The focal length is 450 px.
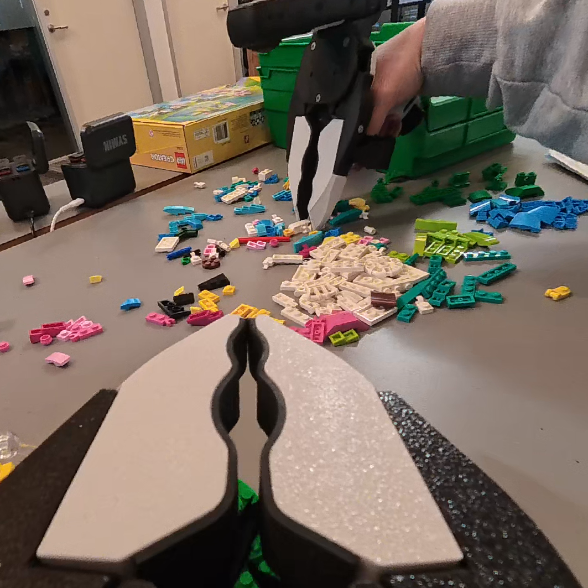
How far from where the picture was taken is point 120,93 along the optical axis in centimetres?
420.3

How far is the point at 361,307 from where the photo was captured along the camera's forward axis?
30.3 cm

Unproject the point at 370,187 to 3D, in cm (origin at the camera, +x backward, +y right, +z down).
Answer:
(-51.7, 7.7, -10.9)

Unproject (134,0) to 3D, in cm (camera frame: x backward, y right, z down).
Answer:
(-411.7, -143.3, -248.6)

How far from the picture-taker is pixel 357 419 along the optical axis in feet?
0.288

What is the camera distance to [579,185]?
482mm

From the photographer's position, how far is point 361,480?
7.3 cm

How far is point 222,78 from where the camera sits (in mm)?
5122

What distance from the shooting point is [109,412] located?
83 millimetres

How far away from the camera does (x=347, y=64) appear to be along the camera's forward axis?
0.368m

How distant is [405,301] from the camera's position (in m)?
0.310

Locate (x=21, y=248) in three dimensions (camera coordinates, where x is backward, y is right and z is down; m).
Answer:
(-0.434, -0.280, -0.043)
